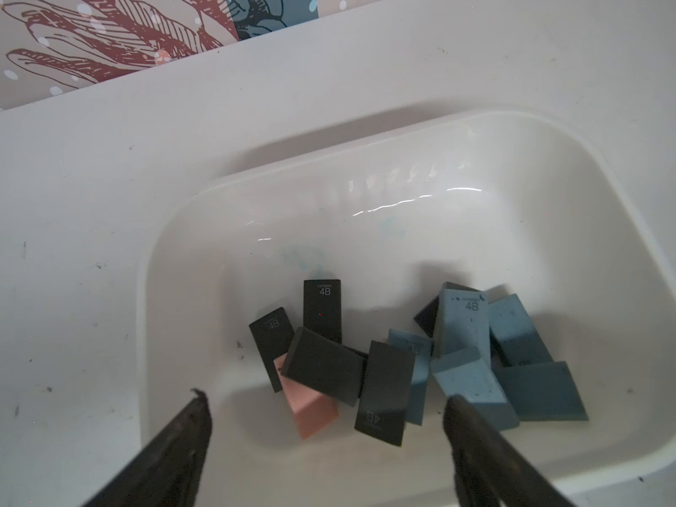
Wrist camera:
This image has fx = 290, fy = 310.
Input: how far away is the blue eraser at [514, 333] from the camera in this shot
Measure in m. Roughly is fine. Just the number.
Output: 0.17
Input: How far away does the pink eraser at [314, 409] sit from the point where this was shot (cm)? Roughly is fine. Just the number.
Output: 17
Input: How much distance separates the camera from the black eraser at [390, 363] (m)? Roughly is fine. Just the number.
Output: 0.16
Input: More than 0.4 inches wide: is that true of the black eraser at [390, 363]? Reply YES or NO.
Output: YES
